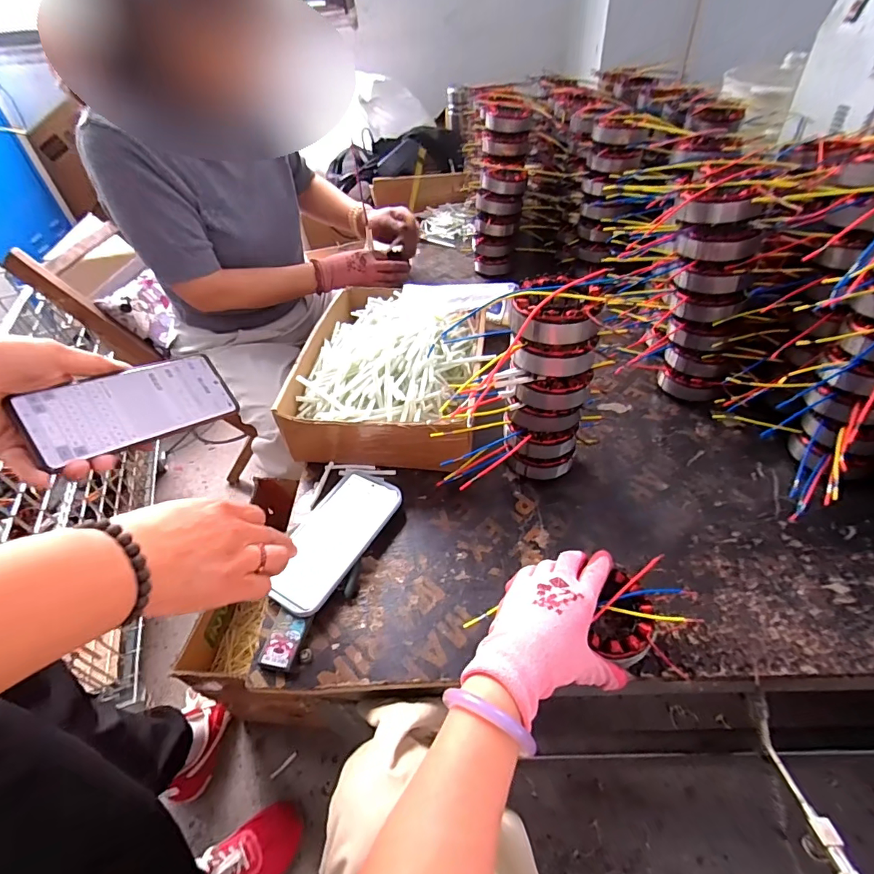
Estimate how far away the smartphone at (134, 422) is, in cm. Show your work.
Opposite edges: (23, 438), (219, 374)
True size parallel to the image plane ~ 18.9 cm
Apparent size = sqrt((219 - 23)**2 + (438 - 374)**2) = 206 px
Focal length ~ 460 px
Distance = focal length * true size / apparent size = 460 * 18.9 / 206 = 42.2 cm
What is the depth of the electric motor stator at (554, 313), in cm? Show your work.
Opposite edges: (510, 309), (602, 309)
True size parallel to the image plane ~ 8.8 cm
Apparent size = 602 - 510 = 92 px
Distance = focal length * true size / apparent size = 460 * 8.8 / 92 = 44.0 cm
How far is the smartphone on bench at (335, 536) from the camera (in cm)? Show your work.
Opposite edges: (382, 479), (281, 607)
True size parallel to the image plane ~ 17.9 cm
Apparent size = sqrt((382 - 281)**2 + (607 - 479)**2) = 163 px
Distance = focal length * true size / apparent size = 460 * 17.9 / 163 = 50.5 cm
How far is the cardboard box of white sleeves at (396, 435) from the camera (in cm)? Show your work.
Opposite edges: (338, 293), (470, 451)
True size parallel to the image plane ~ 29.4 cm
Apparent size = sqrt((470 - 338)**2 + (451 - 293)**2) = 206 px
Distance = focal length * true size / apparent size = 460 * 29.4 / 206 = 65.7 cm
